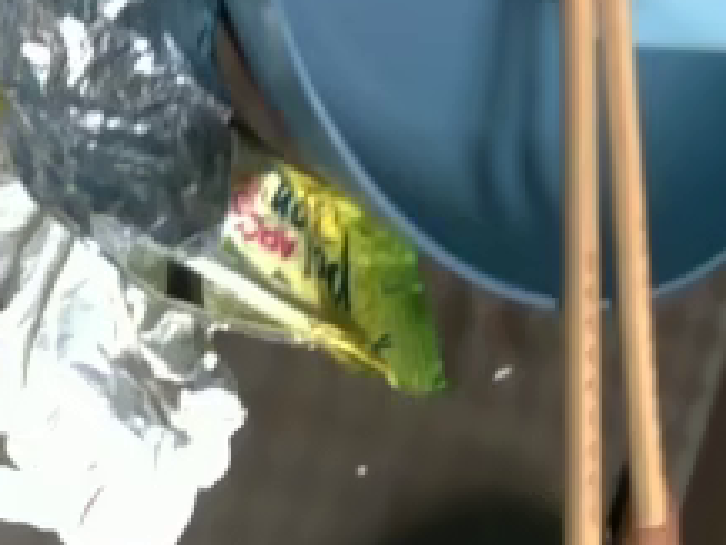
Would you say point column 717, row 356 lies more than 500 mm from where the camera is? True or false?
false

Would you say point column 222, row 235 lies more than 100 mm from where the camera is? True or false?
true

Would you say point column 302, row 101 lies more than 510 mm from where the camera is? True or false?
false

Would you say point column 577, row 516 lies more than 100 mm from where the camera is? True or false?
true

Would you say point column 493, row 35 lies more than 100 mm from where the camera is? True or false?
true

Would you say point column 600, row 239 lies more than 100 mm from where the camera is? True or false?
true

